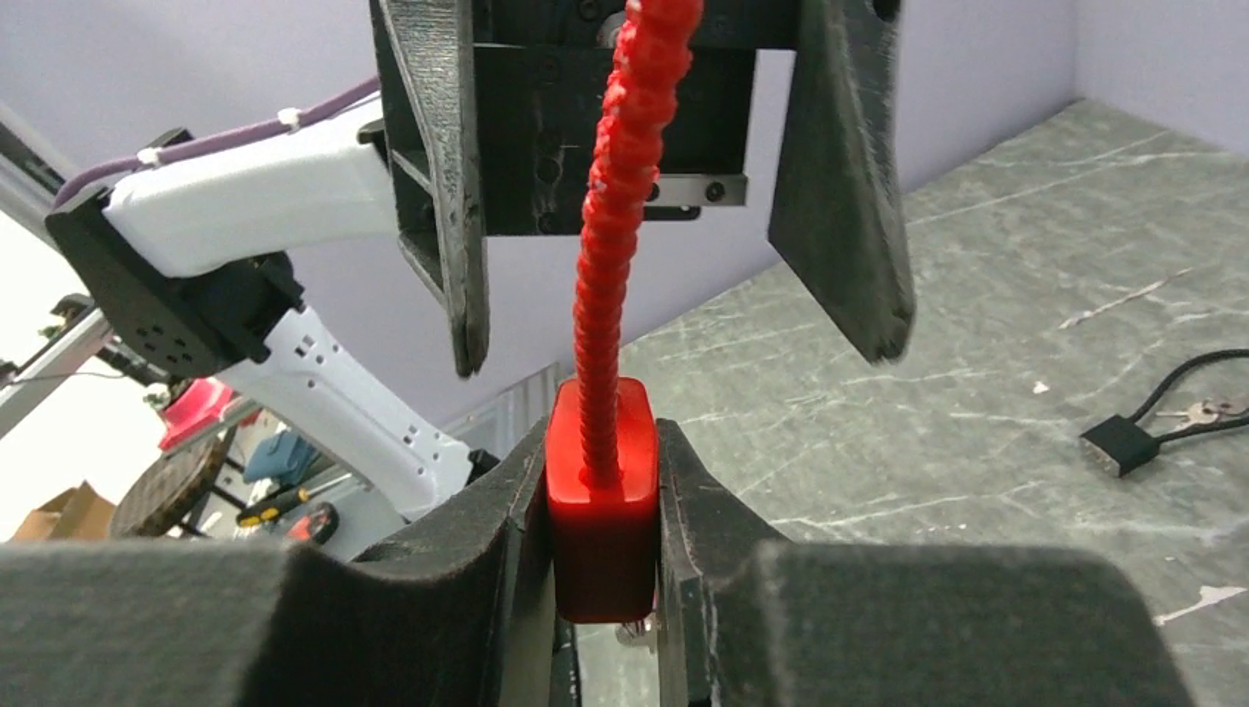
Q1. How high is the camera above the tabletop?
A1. 18.2 inches

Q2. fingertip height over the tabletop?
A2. 14.4 inches

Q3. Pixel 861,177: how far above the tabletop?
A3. 15.3 inches

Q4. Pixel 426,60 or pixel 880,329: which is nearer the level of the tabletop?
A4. Pixel 880,329

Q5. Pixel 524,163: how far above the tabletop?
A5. 16.2 inches

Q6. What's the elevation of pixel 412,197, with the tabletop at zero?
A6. 16.5 inches

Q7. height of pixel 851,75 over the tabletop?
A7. 15.8 inches

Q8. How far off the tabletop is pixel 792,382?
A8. 0.0 inches

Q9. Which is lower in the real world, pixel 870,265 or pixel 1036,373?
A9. Pixel 1036,373

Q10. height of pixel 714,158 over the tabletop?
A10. 14.9 inches

